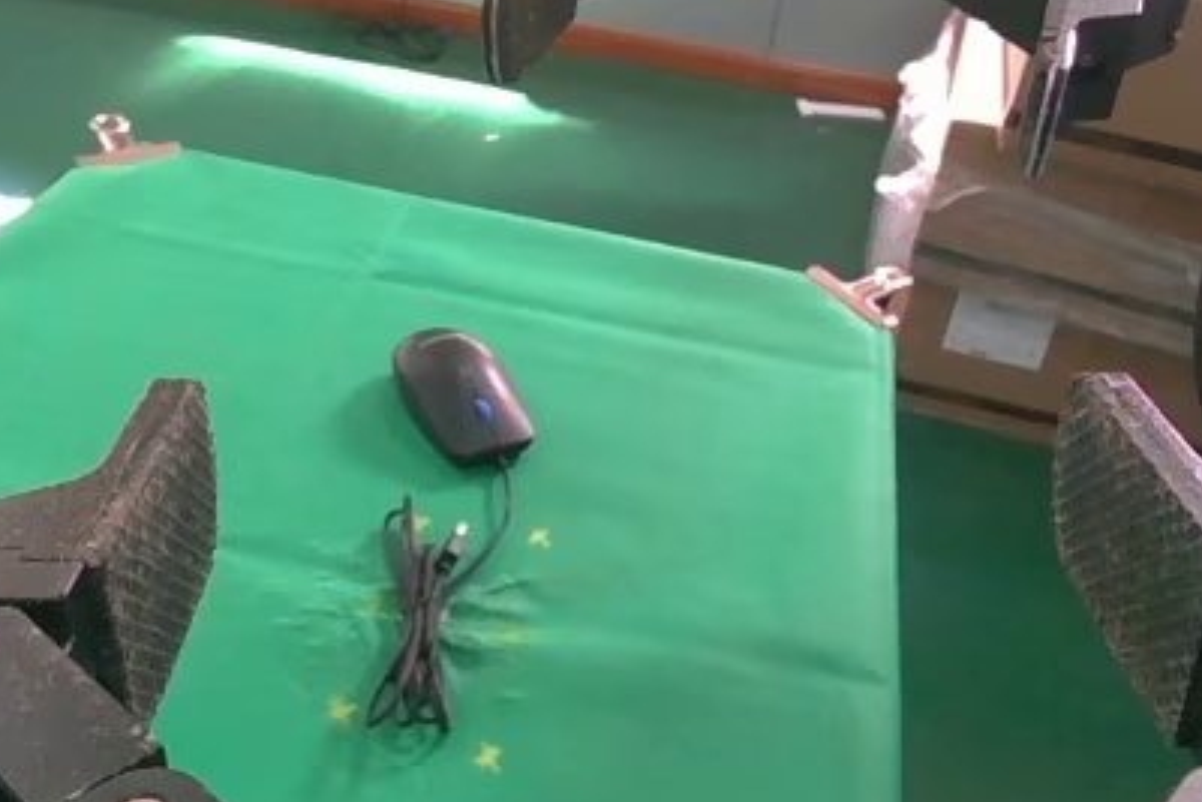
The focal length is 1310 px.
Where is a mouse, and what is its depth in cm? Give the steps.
Position in the image: (452, 376)
Endpoints: (419, 421), (506, 373)
Apparent size = sqrt((506 - 419)**2 + (421 - 373)**2) = 99 px
Actual size ~ 5.7 cm
Distance = focal length * actual size / apparent size = 1310 * 5.7 / 99 = 75.4 cm
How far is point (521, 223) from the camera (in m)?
0.941
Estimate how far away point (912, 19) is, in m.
2.936
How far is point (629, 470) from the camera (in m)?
0.722
